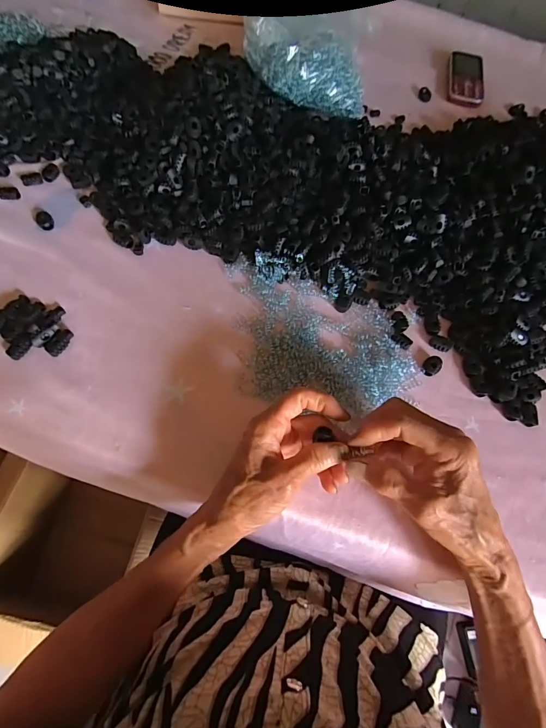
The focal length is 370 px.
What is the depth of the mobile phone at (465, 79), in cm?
59.7
